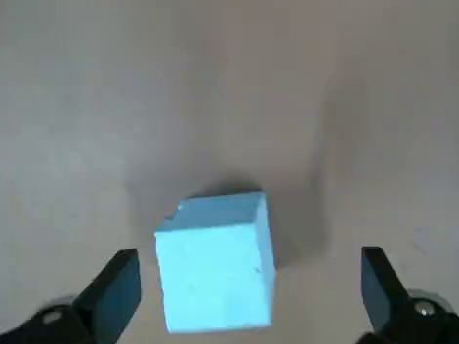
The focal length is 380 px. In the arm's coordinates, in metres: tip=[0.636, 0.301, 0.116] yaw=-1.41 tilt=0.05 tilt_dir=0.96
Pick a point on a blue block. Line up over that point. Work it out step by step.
Blue block: pixel (213, 248)
Spot straight below the gripper: (269, 184)
Offset right in the picture ≈ -0.028 m
Offset up in the picture ≈ -0.022 m
Picture right, in the arm's axes = (cos(yaw), sin(yaw)) = (cos(-1.41), sin(-1.41)) = (0.160, -0.987)
Picture up, in the arm's axes = (-sin(yaw), cos(yaw)) = (0.987, 0.160)
Move = offset right × picture right + offset up × picture up = -0.028 × (0.160, -0.987) + (-0.022) × (0.987, 0.160) = (-0.026, 0.024) m
Goal = tip + move = (0.636, 0.301) + (-0.026, 0.024) = (0.610, 0.325) m
Distance to move = √((-0.026)² + 0.024²) = 0.035 m
Lined up before the move (within 0.02 m)? 0.035 ≥ 0.02, so no
